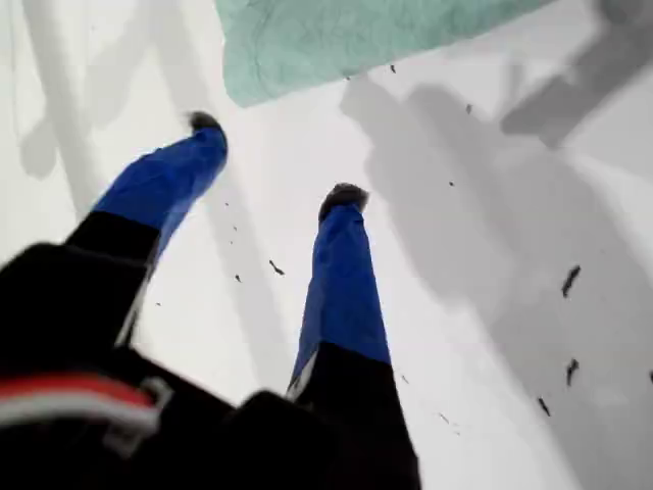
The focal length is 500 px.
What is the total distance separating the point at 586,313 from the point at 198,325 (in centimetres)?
29.5

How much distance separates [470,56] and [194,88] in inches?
7.95

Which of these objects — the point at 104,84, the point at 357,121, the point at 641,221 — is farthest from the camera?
the point at 104,84

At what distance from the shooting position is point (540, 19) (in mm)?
198

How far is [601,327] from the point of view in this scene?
20.6 centimetres

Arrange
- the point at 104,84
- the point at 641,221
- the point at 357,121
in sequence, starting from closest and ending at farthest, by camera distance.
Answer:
1. the point at 641,221
2. the point at 357,121
3. the point at 104,84

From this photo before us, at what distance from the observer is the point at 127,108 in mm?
408

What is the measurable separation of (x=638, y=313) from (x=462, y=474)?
12.9cm

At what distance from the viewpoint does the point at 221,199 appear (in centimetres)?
35.4

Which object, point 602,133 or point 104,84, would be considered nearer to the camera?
point 602,133

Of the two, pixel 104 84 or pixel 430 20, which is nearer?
pixel 430 20

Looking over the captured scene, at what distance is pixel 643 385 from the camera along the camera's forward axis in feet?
0.661

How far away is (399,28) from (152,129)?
0.236 meters

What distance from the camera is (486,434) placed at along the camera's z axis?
25.4cm

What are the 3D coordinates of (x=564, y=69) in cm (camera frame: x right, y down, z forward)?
(9.4, -6.8, 19.6)

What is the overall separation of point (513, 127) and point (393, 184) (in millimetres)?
65

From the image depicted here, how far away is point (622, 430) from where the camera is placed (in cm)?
20.8

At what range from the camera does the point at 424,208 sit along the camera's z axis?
0.814 ft

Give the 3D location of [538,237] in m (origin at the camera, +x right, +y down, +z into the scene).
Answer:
(0.092, -0.003, 0.215)

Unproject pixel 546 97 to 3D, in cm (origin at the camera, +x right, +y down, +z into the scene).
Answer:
(8.9, -5.9, 20.3)

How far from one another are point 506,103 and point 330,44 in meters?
0.090

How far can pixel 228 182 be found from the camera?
345 millimetres
